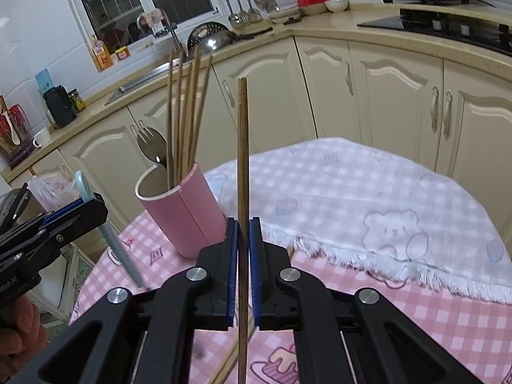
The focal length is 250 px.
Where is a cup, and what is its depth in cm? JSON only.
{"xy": [41, 139], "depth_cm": 98.8}
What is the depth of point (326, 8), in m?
1.37
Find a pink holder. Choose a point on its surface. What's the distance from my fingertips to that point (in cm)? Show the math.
Where the fingertips would meet: at (245, 231), depth: about 12.9 cm
Pink holder: at (187, 213), depth: about 26.6 cm
Forward = object depth - fingertip depth = 26.6 - 12.9 = 13.7 cm
Right of the fingertips: about -6.2 cm
Down from the fingertips: about 1.9 cm
Straight-line distance = sqrt(forward^2 + right^2 + down^2) = sqrt(13.7^2 + (-6.2)^2 + 1.9^2) = 15.2 cm
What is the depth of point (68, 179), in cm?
106.3
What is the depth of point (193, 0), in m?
1.45
